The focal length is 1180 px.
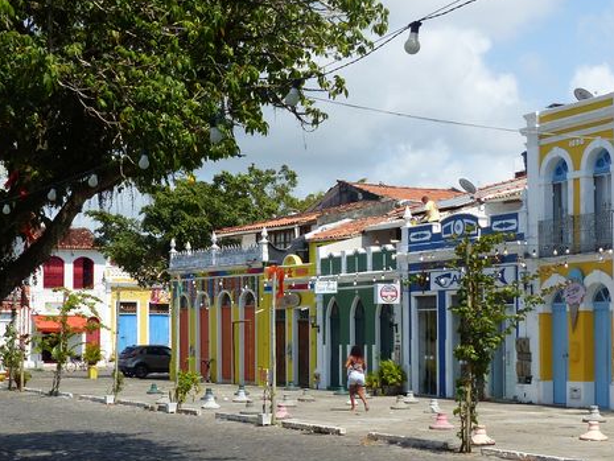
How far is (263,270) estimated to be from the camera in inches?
1669

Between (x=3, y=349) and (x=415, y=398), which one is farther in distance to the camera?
(x=3, y=349)

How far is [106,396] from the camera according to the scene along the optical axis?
3361 centimetres

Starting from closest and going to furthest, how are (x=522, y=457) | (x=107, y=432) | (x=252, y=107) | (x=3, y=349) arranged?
(x=252, y=107) → (x=522, y=457) → (x=107, y=432) → (x=3, y=349)

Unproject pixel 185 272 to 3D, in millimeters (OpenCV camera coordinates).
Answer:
(-4920, 1712, 47670)

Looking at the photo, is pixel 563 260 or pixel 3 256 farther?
pixel 563 260

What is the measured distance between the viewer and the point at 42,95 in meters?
12.3

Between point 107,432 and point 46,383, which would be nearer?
point 107,432

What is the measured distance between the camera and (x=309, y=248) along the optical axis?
40433 millimetres

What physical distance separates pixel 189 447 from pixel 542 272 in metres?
13.7

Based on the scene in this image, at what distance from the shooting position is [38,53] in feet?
39.3

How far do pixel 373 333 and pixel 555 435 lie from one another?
49.6 feet

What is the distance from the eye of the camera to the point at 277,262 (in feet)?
138

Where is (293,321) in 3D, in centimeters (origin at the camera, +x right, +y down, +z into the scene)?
(-46, 315, 4082)

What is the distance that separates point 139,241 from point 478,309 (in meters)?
36.8

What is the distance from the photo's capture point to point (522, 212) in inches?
1252

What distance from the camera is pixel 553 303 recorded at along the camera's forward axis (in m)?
30.6

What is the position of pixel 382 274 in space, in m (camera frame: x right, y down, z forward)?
(2.30, 1.34, 36.21)

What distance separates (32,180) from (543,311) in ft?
60.5

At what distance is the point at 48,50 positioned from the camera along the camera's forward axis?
12612 mm

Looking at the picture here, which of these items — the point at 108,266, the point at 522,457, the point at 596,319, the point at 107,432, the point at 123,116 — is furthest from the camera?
the point at 108,266

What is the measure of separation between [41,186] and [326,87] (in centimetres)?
389

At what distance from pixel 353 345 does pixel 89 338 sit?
2875 centimetres
